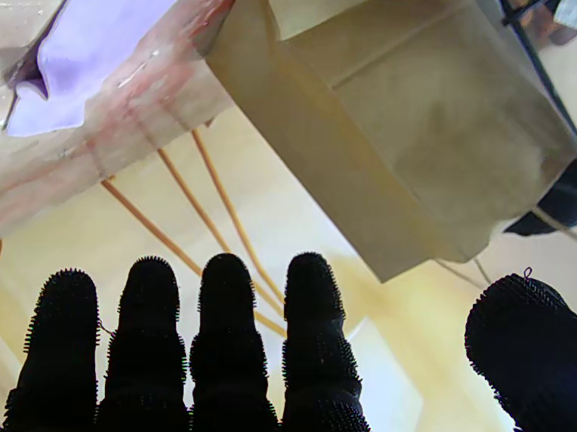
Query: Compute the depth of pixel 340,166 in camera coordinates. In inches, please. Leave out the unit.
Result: 13.9
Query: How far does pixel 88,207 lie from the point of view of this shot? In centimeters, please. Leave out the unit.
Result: 55.8
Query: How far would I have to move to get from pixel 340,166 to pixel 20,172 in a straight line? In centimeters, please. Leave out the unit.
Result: 27.2
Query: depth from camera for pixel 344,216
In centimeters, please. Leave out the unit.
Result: 38.7
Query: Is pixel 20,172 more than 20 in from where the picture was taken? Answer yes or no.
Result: No.
